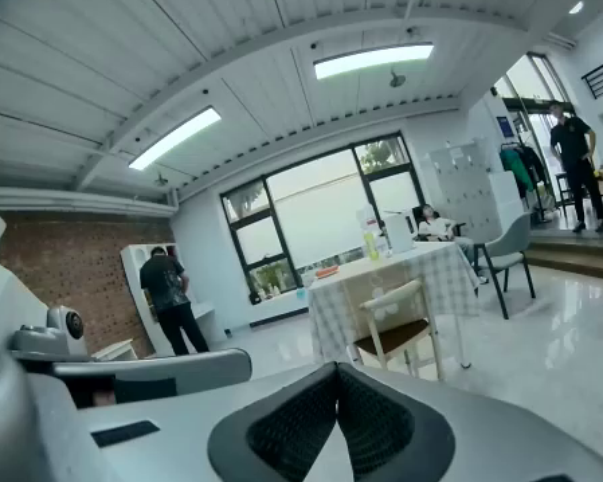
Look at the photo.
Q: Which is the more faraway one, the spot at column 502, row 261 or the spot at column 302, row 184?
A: The spot at column 302, row 184
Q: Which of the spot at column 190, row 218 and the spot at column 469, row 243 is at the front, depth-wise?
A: The spot at column 469, row 243
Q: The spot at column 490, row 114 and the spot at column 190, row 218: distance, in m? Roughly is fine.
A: 6.0 metres
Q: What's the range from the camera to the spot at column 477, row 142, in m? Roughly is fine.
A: 2.3 metres
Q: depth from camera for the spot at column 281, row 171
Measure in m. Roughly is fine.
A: 3.7 metres
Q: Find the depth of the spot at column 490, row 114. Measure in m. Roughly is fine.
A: 2.5 metres
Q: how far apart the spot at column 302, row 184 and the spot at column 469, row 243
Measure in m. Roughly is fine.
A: 2.8 metres
